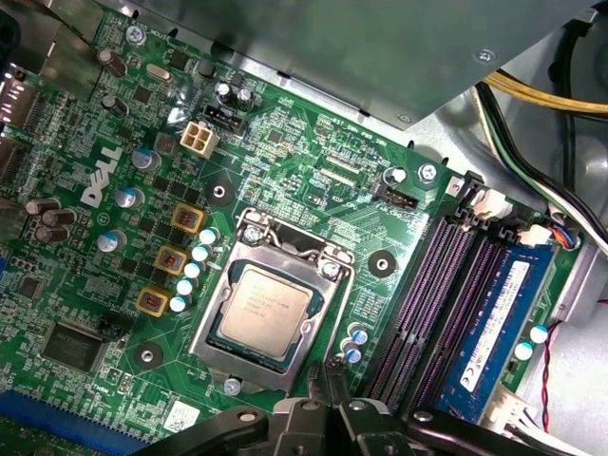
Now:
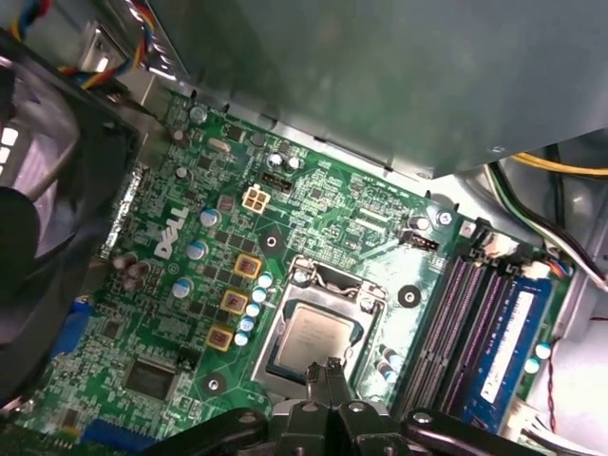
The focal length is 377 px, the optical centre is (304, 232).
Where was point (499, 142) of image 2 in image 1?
[486, 45]
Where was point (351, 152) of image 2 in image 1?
[320, 90]
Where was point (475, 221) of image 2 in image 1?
[464, 176]
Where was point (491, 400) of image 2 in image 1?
[471, 388]
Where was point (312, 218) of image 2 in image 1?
[268, 166]
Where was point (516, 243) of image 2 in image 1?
[512, 204]
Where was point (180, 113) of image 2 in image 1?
[115, 34]
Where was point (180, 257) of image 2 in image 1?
[111, 206]
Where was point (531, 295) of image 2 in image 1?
[526, 265]
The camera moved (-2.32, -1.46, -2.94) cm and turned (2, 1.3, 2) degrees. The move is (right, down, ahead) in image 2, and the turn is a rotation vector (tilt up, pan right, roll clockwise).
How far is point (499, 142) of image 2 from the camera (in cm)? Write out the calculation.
Match in image 1: (486, 45)
Lens distortion: small
Without the rotation = (486, 45) rotated by (-2, -1.3, -2) degrees = (466, 57)
Parallax in y = 57 - 142 = -85 px
Pixels from centre = 57 - 232 = -175 px
Depth = (focal length * move down - pixels from centre * move ahead) / parallax = (377 * (-1.46) - (-175) * (-2.94)) / (-85) = (-550.42 - 514.5) / (-85) = -1064.92 / (-85) = 12.5 cm
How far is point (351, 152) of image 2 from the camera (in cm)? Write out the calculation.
Match in image 1: (320, 90)
Lens distortion: small
Without the rotation = (320, 90) rotated by (-2, -1.3, -2) degrees = (307, 105)
Parallax in y = 105 - 152 = -47 px
Pixels from centre = 105 - 232 = -127 px
Depth = (focal length * move down - pixels from centre * move ahead) / parallax = (377 * (-1.46) - (-127) * (-2.94)) / (-47) = (-550.42 - 373.38) / (-47) = -923.8 / (-47) = 19.7 cm
